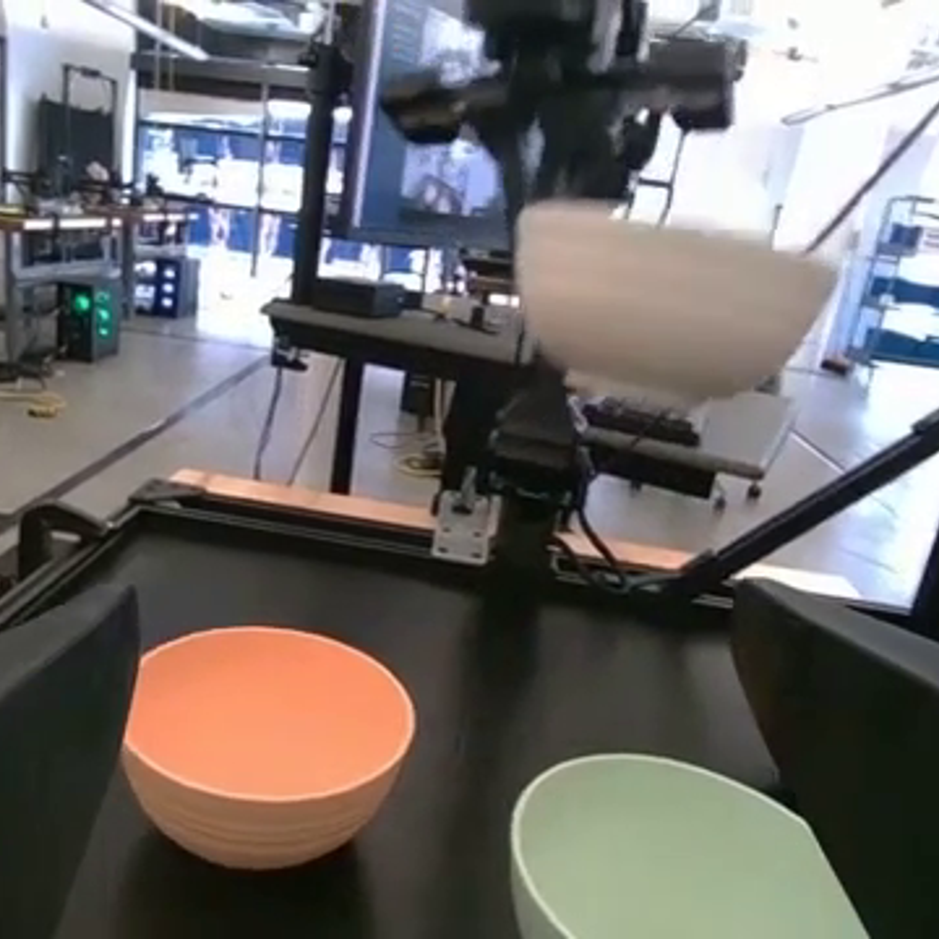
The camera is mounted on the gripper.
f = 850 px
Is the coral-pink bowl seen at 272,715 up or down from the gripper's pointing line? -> down
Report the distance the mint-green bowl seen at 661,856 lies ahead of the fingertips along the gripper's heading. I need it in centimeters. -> 22.0 centimeters
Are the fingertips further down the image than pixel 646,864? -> no
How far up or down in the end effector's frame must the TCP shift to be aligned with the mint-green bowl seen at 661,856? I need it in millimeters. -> 252 millimeters down
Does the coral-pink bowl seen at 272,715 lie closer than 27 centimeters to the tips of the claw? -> no
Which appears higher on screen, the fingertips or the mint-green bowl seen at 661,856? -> the fingertips
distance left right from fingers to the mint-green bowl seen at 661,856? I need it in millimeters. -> 131 millimeters to the right
